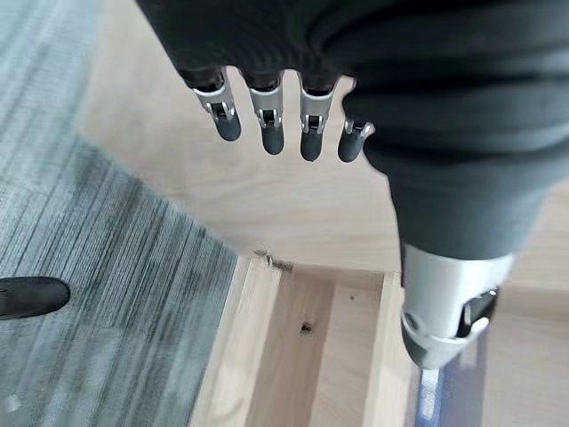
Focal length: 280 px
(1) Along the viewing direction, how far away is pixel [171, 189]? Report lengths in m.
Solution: In camera coordinates, pixel [171, 189] has a depth of 0.504 m.
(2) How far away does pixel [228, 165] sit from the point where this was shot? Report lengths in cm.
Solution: The estimated depth of pixel [228, 165] from the camera is 34.8 cm.
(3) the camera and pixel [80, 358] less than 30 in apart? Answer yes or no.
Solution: yes
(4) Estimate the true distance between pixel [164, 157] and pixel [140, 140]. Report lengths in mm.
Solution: distance from pixel [164, 157] to pixel [140, 140] is roughly 37 mm
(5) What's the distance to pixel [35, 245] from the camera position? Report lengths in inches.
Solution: Measured from the camera, pixel [35, 245] is 18.7 in away.
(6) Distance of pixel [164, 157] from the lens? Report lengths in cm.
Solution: From the lens, pixel [164, 157] is about 40.4 cm away.
